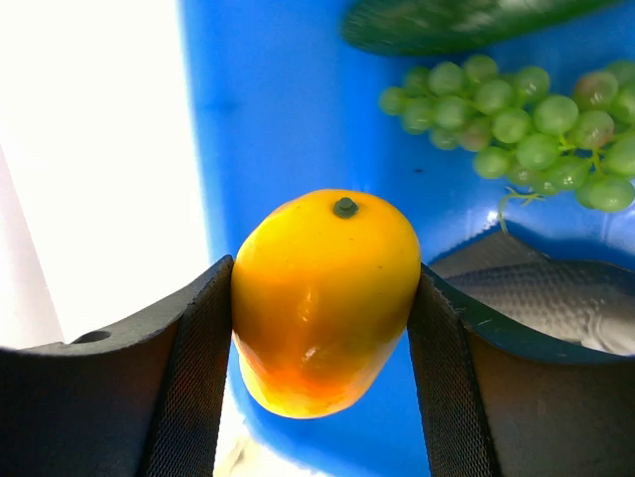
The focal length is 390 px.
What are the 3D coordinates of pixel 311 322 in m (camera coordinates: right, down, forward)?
(-0.001, 0.026, 0.112)

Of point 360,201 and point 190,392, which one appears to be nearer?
point 190,392

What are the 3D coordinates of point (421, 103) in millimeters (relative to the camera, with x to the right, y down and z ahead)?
(60, -73, 217)

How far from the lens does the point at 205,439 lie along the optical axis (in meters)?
0.117

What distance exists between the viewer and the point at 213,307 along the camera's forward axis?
4.95 inches

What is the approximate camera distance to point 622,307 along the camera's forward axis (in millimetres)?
192

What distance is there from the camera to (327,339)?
114 mm

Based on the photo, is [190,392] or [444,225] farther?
[444,225]

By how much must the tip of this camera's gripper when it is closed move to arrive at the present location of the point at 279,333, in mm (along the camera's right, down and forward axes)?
(-10, 14, -32)

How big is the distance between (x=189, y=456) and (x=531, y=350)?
3.68 inches

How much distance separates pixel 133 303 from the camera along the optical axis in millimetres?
499

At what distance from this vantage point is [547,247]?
0.766 ft

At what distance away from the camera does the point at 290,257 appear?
0.116 metres

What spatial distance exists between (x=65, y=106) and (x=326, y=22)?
378mm

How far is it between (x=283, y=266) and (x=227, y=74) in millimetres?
122

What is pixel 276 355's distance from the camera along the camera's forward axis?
12.1 centimetres

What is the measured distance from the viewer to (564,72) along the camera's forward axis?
0.207 meters

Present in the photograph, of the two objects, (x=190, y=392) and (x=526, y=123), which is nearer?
(x=190, y=392)

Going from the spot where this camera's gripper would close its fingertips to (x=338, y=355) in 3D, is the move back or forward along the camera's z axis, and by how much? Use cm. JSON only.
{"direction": "back", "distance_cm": 3.2}

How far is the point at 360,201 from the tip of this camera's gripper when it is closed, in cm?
3.7

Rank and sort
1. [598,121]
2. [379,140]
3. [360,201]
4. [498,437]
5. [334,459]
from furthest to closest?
[379,140], [334,459], [598,121], [360,201], [498,437]

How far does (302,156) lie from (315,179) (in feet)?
0.068

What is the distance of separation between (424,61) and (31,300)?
0.691 meters

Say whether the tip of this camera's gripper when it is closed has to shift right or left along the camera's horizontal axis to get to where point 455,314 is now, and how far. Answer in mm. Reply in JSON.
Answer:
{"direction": "right", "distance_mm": 39}

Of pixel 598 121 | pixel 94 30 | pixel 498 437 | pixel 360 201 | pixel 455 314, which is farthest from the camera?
pixel 94 30

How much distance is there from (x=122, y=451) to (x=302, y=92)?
0.205 m

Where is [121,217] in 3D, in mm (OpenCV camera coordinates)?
(-231, -19, 462)
